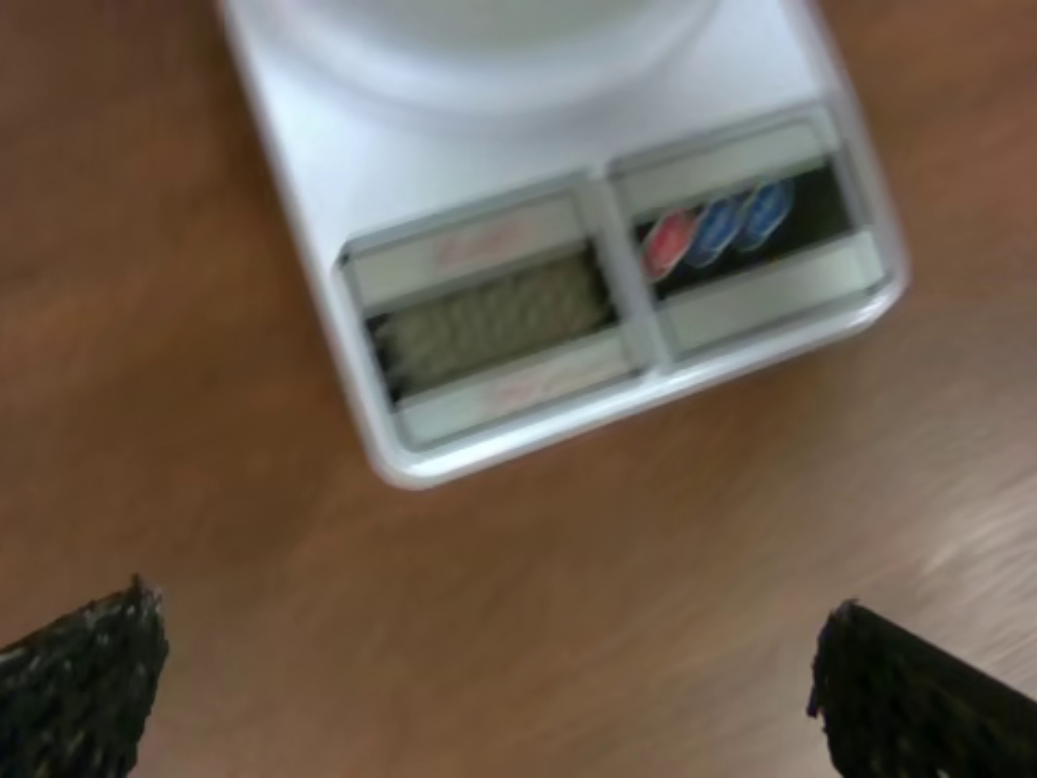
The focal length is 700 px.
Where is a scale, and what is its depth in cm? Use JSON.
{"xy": [584, 197], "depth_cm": 18.9}
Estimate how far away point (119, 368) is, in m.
0.195
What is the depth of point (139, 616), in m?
0.090
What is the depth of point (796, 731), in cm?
19.1
